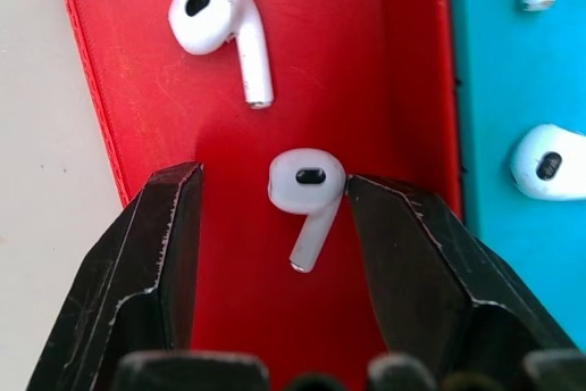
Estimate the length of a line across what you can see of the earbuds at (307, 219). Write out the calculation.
Physical size ≈ 2.9 cm
Endpoints: (307, 148), (307, 272)
Size in the image = 272 - 148 = 124 px
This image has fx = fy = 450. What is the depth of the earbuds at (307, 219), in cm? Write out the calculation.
Depth = focal length · physical size / size in the image = 450 · 2.9 / 124 = 10.5 cm
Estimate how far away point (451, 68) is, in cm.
8.3
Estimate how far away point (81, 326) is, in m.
0.06
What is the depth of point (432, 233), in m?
0.07
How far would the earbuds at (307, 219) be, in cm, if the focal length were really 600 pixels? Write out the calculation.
Depth = focal length · physical size / size in the image = 600 · 2.9 / 124 = 14.0 cm
